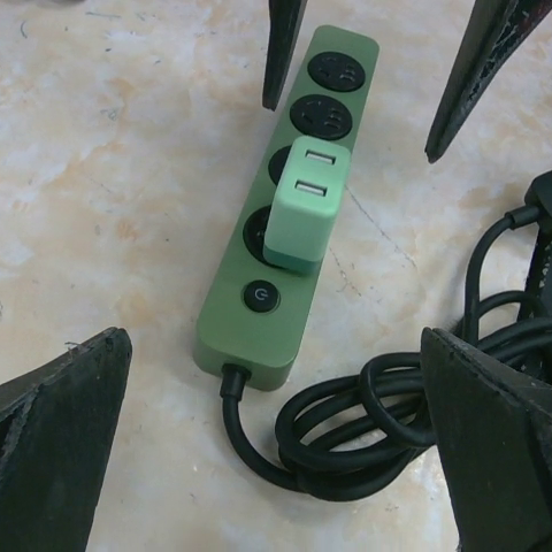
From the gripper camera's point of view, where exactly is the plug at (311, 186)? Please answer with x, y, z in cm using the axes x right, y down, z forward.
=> [1.5, -3.5, 19.7]
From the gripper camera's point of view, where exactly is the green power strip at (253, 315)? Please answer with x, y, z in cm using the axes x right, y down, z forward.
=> [-0.9, 1.7, 21.7]
